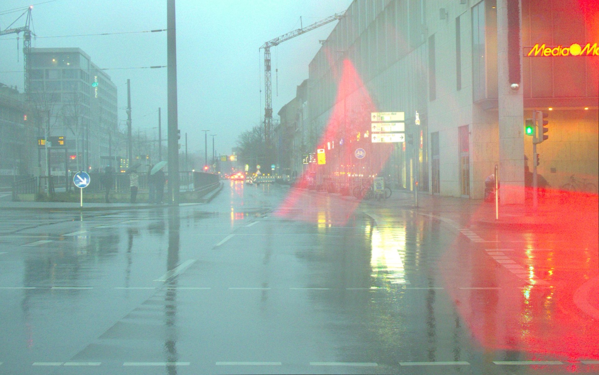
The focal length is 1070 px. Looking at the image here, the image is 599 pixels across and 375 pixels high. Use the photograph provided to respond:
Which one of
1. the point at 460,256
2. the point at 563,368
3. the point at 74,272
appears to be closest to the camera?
the point at 563,368

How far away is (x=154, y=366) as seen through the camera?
26.7 feet

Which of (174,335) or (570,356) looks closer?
(570,356)

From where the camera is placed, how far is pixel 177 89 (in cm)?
4560

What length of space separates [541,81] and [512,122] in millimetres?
4282

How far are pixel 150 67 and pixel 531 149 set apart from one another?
54.0 ft

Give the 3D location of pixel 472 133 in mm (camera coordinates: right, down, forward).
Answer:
(9207, -2608, 56261)

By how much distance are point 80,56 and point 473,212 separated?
25046mm

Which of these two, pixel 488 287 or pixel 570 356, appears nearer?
pixel 570 356

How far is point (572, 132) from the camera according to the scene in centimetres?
5104

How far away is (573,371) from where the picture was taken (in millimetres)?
8077

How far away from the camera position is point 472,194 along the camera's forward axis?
177 ft

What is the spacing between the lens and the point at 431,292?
5619 cm

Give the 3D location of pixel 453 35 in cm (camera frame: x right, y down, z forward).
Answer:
(833, -782, 5700)

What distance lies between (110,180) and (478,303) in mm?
20231

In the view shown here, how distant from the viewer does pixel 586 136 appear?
5104 centimetres

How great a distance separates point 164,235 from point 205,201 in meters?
5.76

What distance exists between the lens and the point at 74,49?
128 ft

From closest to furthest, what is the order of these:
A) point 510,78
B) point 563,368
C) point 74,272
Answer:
point 563,368, point 74,272, point 510,78

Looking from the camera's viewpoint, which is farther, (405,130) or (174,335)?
(405,130)

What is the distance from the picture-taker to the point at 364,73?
5661 cm

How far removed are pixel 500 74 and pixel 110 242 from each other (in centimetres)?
1973

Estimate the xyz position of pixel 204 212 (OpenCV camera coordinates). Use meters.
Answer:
(-4.60, 1.39, 52.99)
